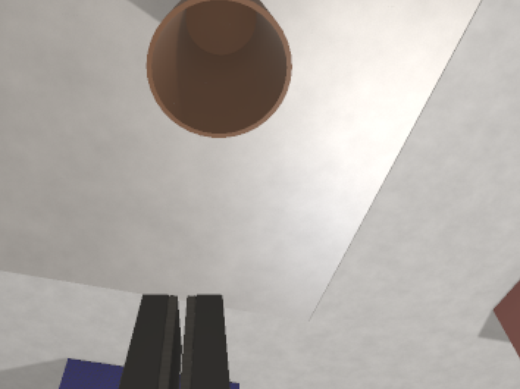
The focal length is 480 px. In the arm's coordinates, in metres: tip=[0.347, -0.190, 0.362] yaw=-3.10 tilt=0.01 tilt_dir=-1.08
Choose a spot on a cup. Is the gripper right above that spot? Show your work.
Cup: pixel (219, 60)
Where the gripper would land: (212, 12)
Error right in the image ≈ 0.005 m
Error up in the image ≈ -0.032 m
Image right, in the arm's axes = (cos(yaw), sin(yaw)) = (cos(-3.10), sin(-3.10)) = (-0.999, -0.042)
Image up, in the arm's axes = (-sin(yaw), cos(yaw)) = (0.042, -0.999)
Move = error right * image right + error up * image up = 0.005 * (-0.999, -0.042) + (-0.032) * (0.042, -0.999) = (-0.006, 0.032) m
Target = tip + move = (0.347, -0.190) + (-0.006, 0.032) = (0.341, -0.158) m
Length of the move = sqrt((-0.006)^2 + 0.032^2) = 0.033 m
Lined up (within 0.02 m)? 0.033 >= 0.02, so no
